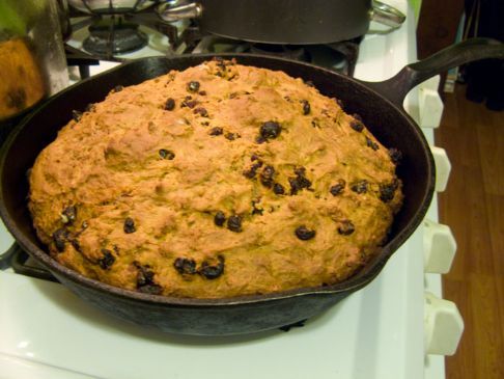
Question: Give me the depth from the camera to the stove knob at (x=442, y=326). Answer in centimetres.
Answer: About 57.4 cm.

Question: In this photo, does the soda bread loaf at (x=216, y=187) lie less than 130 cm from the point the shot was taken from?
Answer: Yes.

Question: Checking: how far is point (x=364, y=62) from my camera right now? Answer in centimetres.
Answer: About 80.3 cm.

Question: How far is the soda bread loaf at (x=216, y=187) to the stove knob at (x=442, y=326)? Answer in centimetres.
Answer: About 19.6 cm.

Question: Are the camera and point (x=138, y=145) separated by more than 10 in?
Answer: Yes.

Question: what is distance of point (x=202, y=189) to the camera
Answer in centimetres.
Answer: About 52.8 cm.

